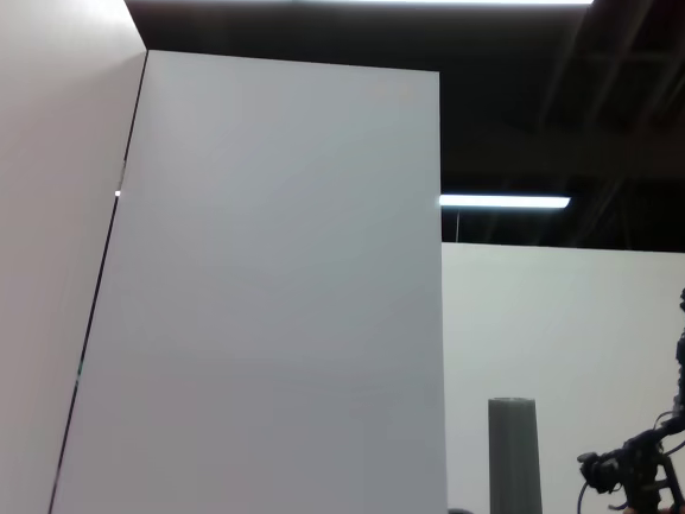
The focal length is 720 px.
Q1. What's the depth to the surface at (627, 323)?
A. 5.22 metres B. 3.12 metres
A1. B

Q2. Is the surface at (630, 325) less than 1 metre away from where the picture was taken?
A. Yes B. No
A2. B

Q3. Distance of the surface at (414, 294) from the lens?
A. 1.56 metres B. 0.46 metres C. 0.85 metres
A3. C

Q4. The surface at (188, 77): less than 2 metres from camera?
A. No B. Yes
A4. B

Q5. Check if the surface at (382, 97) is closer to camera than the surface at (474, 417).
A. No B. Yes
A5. B

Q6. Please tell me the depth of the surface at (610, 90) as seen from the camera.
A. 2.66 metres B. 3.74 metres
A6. B

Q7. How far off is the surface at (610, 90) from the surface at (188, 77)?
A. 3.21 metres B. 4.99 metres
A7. A

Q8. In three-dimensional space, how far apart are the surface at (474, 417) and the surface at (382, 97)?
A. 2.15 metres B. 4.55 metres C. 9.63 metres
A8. A

